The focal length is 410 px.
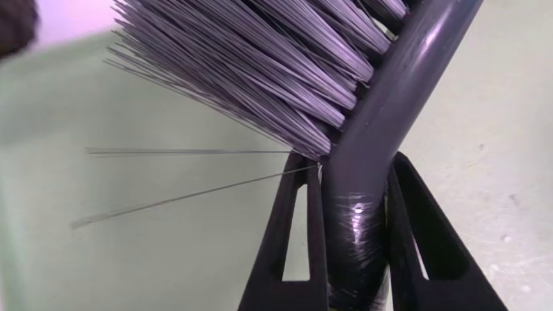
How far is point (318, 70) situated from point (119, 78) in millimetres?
173

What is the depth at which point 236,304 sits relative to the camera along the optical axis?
217mm

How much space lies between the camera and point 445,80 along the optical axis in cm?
22.6

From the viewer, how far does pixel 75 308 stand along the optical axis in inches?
8.88

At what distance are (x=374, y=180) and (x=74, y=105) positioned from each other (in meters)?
0.199

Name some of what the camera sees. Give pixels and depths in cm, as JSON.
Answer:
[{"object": "brush", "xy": [410, 71], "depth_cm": 10.3}]

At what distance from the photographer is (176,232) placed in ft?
0.747

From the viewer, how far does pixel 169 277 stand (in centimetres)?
22.4

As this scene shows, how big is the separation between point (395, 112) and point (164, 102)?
0.545 ft

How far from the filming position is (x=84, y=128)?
9.58 inches

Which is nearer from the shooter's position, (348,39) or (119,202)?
(348,39)

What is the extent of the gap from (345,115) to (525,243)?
15.7 centimetres

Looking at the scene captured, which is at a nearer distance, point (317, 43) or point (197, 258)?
point (317, 43)

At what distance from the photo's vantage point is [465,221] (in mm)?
211

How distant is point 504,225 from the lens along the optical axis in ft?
0.684

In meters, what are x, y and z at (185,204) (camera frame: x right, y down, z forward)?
(-0.049, 0.027, 0.230)

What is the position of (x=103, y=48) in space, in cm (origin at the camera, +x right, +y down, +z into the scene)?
(-9.8, -6.1, 24.6)

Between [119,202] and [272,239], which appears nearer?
[272,239]
